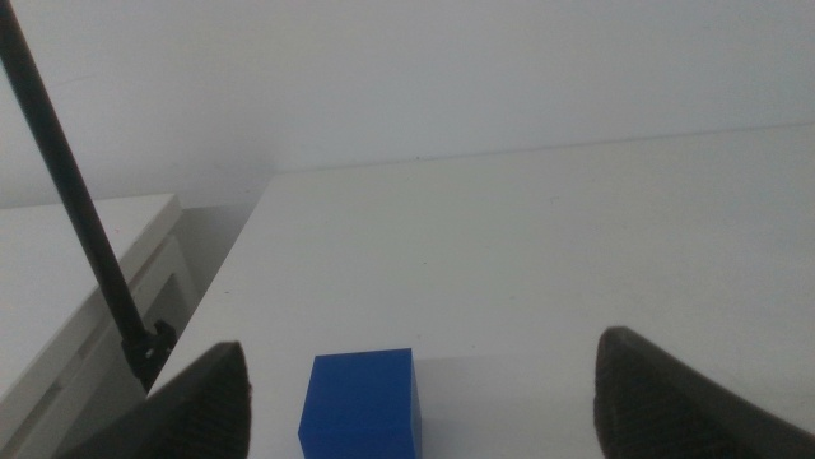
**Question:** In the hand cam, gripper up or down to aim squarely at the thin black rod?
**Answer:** Up

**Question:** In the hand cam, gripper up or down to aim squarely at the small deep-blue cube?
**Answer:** Down

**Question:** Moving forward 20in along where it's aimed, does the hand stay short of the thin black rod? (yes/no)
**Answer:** No

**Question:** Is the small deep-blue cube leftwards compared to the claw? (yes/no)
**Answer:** Yes

